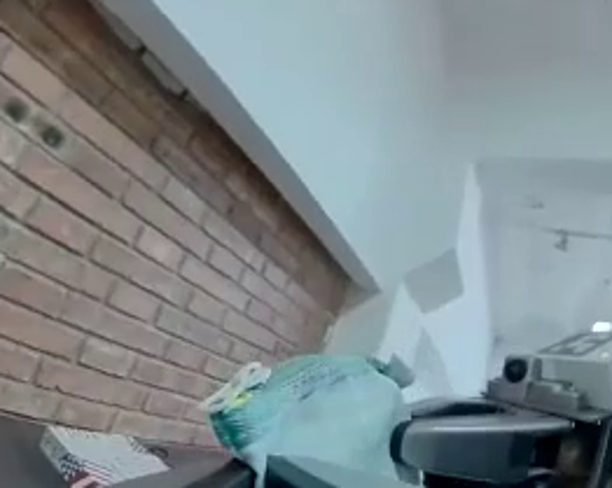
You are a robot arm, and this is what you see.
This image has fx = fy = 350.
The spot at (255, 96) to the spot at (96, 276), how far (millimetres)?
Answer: 454 millimetres.
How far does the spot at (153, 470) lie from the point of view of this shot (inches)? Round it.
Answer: 17 inches.
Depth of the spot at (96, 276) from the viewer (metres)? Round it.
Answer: 0.56 metres.
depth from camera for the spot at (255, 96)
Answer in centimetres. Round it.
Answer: 67 centimetres.
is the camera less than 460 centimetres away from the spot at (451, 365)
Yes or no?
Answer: Yes.
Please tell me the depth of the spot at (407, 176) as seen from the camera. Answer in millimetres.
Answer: 1402 millimetres.
